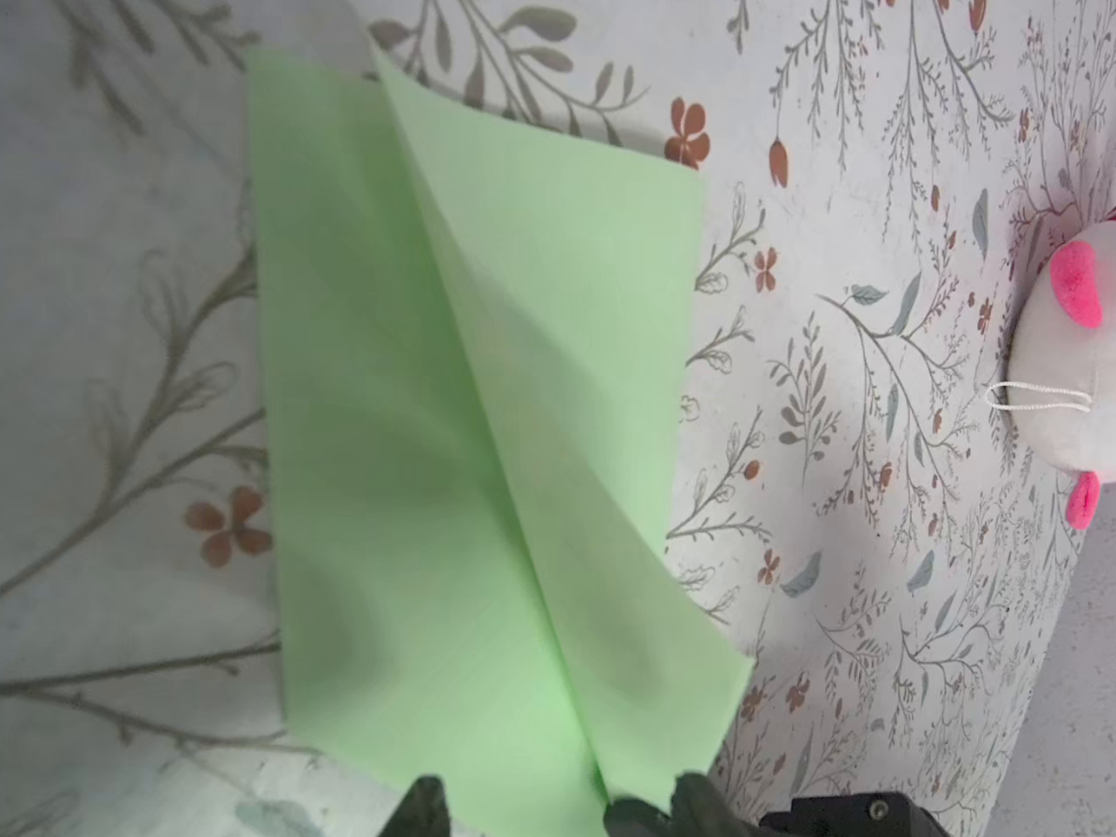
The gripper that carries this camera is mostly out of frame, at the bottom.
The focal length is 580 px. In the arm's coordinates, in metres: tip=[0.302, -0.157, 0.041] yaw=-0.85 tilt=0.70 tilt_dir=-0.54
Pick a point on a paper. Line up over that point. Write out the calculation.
Paper: pixel (503, 651)
Going straight down, the gripper lands at: (444, 691)
Error right in the image ≈ 0.015 m
Error up in the image ≈ 0.003 m
Image right, in the arm's axes = (cos(yaw), sin(yaw)) = (cos(-0.85), sin(-0.85)) = (0.660, -0.751)
Image up, in the arm's axes = (-sin(yaw), cos(yaw)) = (0.751, 0.660)
Move = error right × image right + error up × image up = 0.015 × (0.660, -0.751) + 0.003 × (0.751, 0.660) = (0.012, -0.009) m
Target = tip + move = (0.302, -0.157) + (0.012, -0.009) = (0.314, -0.166) m
Distance to move = √(0.012² + (-0.009)²) = 0.015 m
Lined up already (within 0.02 m)? 0.015 < 0.02, so yes
